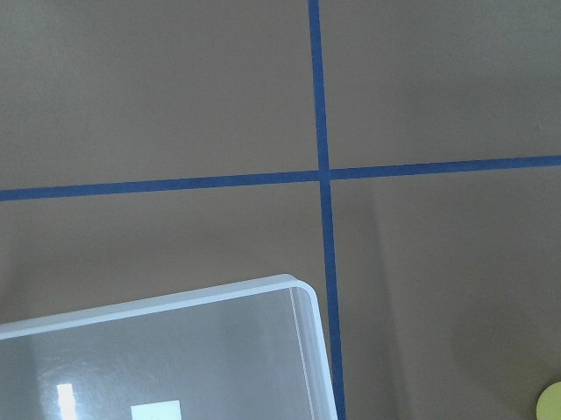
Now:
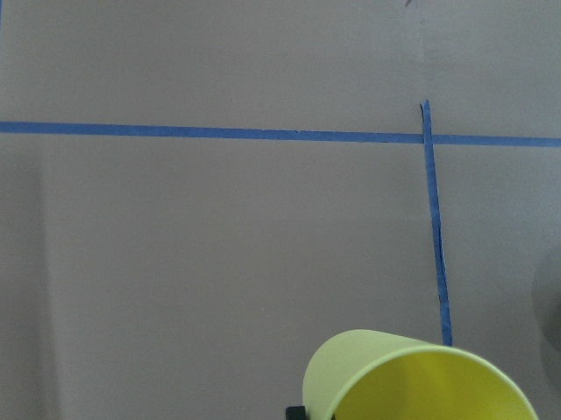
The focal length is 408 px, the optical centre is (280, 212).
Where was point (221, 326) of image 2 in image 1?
[541, 344]
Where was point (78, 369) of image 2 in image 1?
[425, 383]
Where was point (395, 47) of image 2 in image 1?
out of view
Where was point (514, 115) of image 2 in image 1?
out of view
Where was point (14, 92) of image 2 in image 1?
[343, 142]
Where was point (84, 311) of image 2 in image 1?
[425, 335]
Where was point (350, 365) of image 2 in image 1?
out of view
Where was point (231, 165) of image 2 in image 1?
[540, 194]
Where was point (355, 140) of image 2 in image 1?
out of view
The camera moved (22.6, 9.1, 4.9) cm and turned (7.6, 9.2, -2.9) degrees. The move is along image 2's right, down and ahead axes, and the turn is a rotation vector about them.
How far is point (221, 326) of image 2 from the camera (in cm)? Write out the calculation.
In image 1: (541, 344)
Lens distortion: small
Without the rotation = (541, 344) rotated by (-7.6, -9.2, 2.9) degrees = (460, 404)
Parallax in x = 460 - 221 = 239 px
Pixels from centre = 460 - 280 = 180 px
Depth = (focal length * move right - pixels from centre * move ahead) / parallax = (408 * 22.6 - 180 * 4.9) / 239 = (9220.8 - 882) / 239 = 8338.8 / 239 = 34.9 cm
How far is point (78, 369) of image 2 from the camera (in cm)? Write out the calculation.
In image 1: (425, 383)
Lens distortion: small
Without the rotation = (425, 383) rotated by (-7.6, -9.2, 2.9) degrees = (351, 448)
Parallax in x = 351 - 78 = 273 px
Pixels from centre = 351 - 280 = 71 px
Depth = (focal length * move right - pixels from centre * move ahead) / parallax = (408 * 22.6 - 71 * 4.9) / 273 = (9220.8 - 347.9) / 273 = 8872.9 / 273 = 32.5 cm
